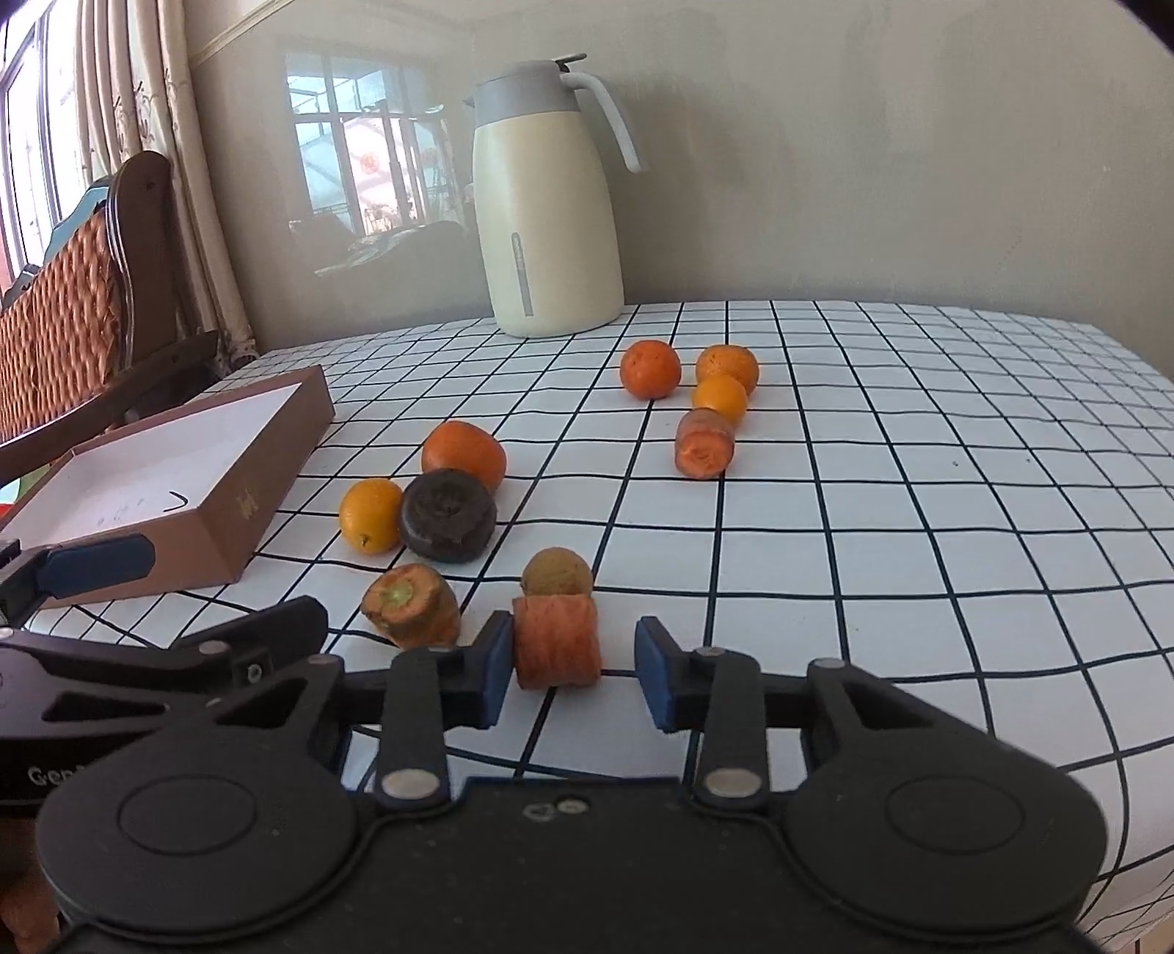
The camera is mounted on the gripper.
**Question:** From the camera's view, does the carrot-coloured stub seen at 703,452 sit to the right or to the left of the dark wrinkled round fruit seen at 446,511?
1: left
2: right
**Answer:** 2

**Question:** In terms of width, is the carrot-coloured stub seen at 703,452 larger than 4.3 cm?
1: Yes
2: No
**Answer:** 2

